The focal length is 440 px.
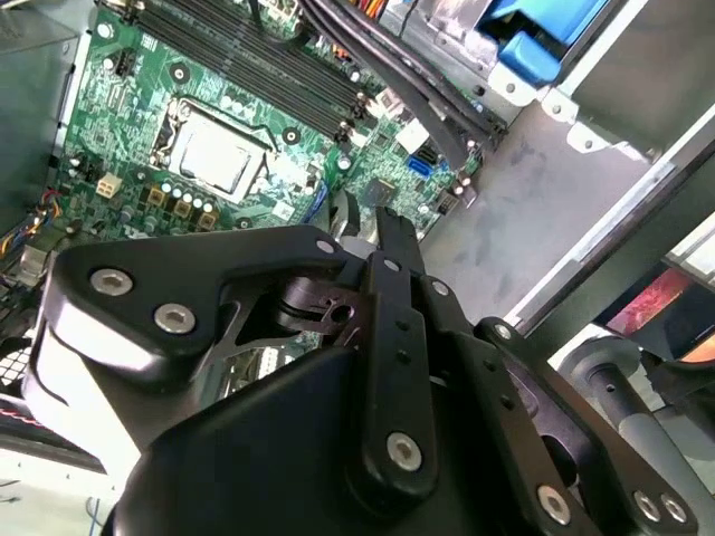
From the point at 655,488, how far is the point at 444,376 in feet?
0.149

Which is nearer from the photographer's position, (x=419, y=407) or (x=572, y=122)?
(x=419, y=407)

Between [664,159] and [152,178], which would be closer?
[664,159]

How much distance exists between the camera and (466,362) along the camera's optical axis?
95 mm

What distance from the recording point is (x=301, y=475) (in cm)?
6.2

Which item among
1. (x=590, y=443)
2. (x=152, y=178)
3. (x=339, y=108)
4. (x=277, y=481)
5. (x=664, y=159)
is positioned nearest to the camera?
(x=277, y=481)

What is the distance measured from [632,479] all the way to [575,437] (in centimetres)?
1.4

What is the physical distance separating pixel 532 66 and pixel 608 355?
15.01 inches

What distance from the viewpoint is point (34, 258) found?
0.297 meters

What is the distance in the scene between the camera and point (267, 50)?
0.836 ft

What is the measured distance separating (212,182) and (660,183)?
0.821 feet

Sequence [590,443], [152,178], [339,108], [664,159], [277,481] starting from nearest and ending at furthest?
1. [277,481]
2. [590,443]
3. [664,159]
4. [339,108]
5. [152,178]

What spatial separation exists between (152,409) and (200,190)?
0.258 metres

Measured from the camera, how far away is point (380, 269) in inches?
4.82

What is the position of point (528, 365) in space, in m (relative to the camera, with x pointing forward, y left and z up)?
(0.112, -0.044, -0.025)

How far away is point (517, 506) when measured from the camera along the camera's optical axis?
0.064 m

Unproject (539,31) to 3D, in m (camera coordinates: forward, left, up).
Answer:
(0.136, -0.057, 0.073)

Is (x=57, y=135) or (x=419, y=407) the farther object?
(x=57, y=135)

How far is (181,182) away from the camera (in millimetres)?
302

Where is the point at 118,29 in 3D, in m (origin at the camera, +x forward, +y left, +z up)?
(0.250, 0.136, 0.135)

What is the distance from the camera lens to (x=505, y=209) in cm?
26.1

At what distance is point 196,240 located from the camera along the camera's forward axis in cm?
9.3

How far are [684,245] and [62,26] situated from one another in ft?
1.567
